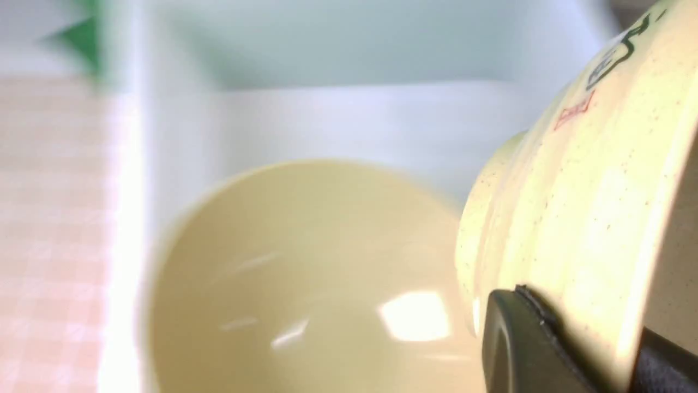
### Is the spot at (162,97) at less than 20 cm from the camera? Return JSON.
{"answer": false}

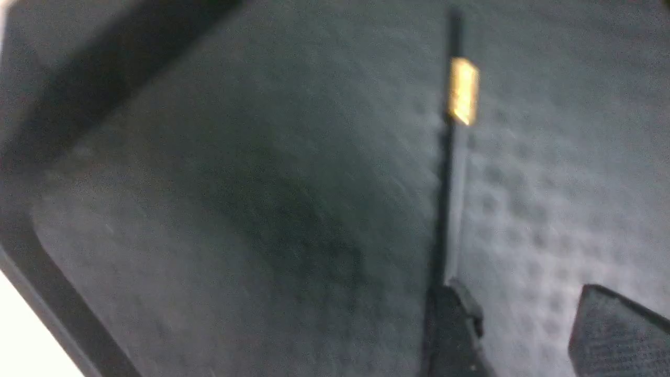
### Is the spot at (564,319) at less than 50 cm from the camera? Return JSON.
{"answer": true}

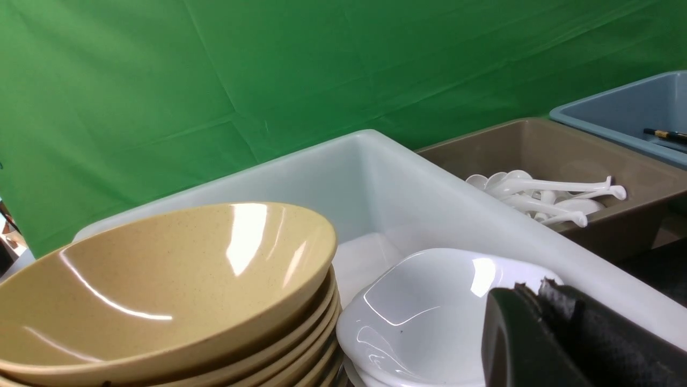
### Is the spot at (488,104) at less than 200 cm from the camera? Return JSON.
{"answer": true}

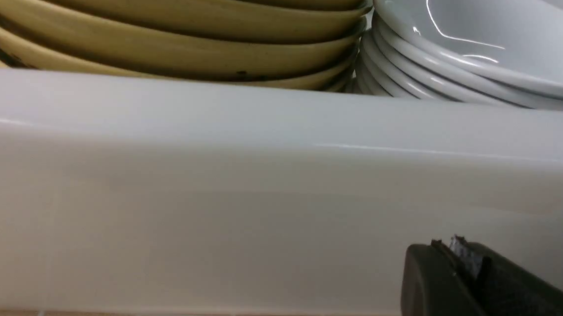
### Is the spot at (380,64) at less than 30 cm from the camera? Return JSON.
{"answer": true}

